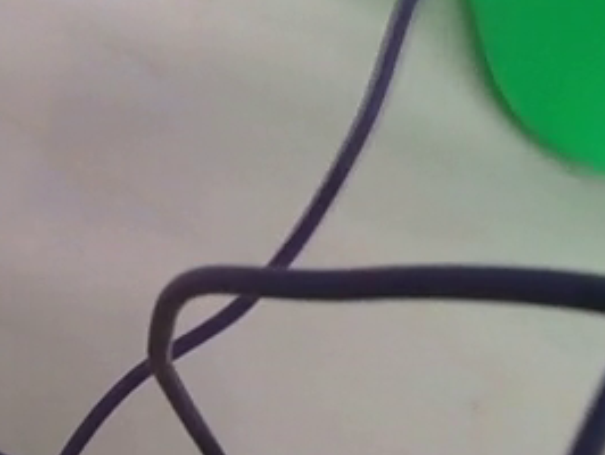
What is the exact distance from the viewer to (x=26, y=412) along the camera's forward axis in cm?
14.0

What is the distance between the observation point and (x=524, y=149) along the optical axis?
215 millimetres

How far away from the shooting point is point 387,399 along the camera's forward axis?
0.169m

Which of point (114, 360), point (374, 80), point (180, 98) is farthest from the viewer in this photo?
point (374, 80)

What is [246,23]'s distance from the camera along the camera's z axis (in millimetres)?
198

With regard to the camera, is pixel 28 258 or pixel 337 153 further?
pixel 337 153

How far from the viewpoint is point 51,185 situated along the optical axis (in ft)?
0.524

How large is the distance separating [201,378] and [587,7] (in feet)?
0.339

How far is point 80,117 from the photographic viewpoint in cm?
16.9

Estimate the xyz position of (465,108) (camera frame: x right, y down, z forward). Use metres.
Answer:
(0.038, -0.028, 0.214)

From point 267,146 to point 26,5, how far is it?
5.7 cm

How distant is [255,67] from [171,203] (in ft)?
0.136

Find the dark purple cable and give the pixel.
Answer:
(412, 287)

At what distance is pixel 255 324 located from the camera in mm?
164

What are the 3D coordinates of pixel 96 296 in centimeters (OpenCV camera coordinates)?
(-3.6, 1.2, 15.4)

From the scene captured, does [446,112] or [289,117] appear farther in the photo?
[446,112]

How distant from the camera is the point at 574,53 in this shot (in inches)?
7.34

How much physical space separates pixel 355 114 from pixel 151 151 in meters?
0.049
